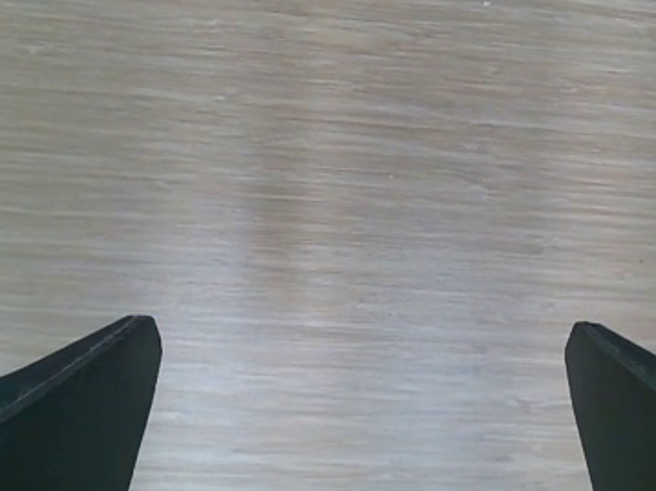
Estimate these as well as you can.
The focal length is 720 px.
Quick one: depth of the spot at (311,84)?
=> ~15.9 inches.
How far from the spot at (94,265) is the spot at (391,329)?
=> ~6.7 inches.
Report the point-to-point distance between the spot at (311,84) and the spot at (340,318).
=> ~5.2 inches.
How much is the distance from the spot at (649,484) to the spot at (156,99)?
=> ~13.7 inches.
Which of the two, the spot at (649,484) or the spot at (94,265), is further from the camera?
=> The spot at (94,265).
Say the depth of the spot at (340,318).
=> ~16.1 inches.
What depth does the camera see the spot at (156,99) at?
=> ~15.7 inches.
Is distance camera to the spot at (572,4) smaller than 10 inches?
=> No.
